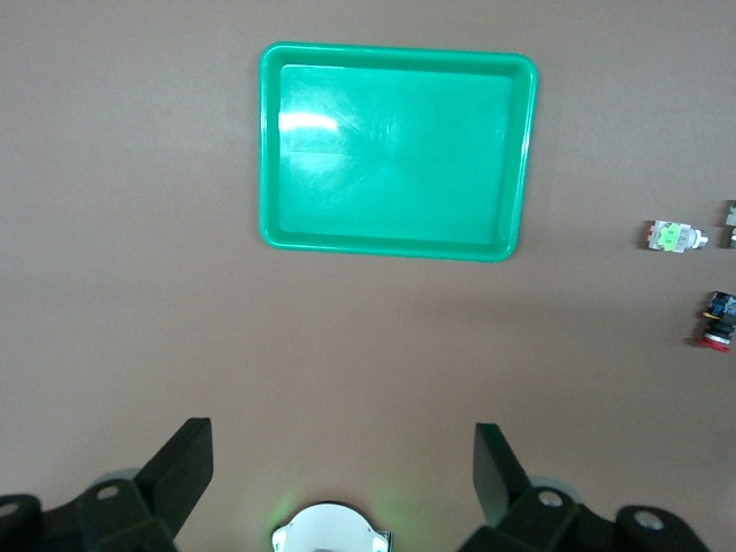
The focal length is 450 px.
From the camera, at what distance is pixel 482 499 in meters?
0.14

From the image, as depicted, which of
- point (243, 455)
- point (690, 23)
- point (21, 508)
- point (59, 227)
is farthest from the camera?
point (243, 455)

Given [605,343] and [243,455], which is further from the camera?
[243,455]

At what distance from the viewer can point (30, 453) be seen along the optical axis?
0.70 metres

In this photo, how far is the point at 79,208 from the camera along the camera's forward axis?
607 mm

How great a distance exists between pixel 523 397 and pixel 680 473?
11.11 inches

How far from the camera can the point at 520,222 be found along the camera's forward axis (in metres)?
0.60

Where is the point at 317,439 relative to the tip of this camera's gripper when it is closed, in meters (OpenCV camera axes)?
(-0.072, 0.183, 0.521)

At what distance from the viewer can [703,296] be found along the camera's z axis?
2.023ft

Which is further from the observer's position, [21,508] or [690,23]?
[690,23]

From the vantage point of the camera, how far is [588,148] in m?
0.57

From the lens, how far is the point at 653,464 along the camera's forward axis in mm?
681

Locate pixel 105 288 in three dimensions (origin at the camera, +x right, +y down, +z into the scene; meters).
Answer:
(-0.382, 0.010, 0.634)

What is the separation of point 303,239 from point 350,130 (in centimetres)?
15.5

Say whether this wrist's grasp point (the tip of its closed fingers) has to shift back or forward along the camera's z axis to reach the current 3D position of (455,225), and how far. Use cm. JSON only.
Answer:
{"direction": "forward", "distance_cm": 43.6}

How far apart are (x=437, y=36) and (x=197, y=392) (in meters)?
0.60

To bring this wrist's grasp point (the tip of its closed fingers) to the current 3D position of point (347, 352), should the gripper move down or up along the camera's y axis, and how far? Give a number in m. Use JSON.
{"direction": "down", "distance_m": 0.042}

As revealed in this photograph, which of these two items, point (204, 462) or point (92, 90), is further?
point (92, 90)

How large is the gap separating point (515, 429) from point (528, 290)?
0.715 ft

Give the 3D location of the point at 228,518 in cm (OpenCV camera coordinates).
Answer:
(-23.5, 38.9, 72.6)

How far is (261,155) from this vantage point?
56.3 cm

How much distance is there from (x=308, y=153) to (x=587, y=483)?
64.9 cm

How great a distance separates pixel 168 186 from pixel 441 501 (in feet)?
2.05

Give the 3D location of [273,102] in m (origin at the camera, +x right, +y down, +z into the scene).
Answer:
(-0.124, -0.224, 0.558)

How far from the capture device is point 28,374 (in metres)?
0.67

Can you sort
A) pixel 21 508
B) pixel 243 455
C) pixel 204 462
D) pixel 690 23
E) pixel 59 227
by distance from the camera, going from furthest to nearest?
1. pixel 243 455
2. pixel 59 227
3. pixel 690 23
4. pixel 204 462
5. pixel 21 508

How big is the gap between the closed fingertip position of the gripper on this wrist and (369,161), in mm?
472
